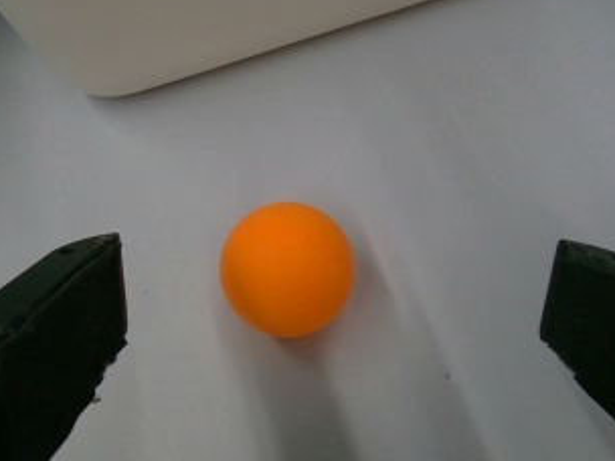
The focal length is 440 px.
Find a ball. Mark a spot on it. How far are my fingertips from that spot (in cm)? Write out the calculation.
Where the fingertips would meet: pixel (323, 243), depth ≈ 11.2 cm
Ball: pixel (290, 267), depth ≈ 11.8 cm
Forward = object depth − fingertip depth = 11.8 − 11.2 = 0.6 cm
Right of the fingertips ≈ -0.8 cm
Down from the fingertips ≈ 0.7 cm
Straight-line distance = √(forward² + right² + down²) = √(0.6² + (-0.8)² + 0.7²) = 1.2 cm
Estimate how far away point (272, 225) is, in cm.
12.2
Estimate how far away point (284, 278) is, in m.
0.118
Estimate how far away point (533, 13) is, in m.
0.197
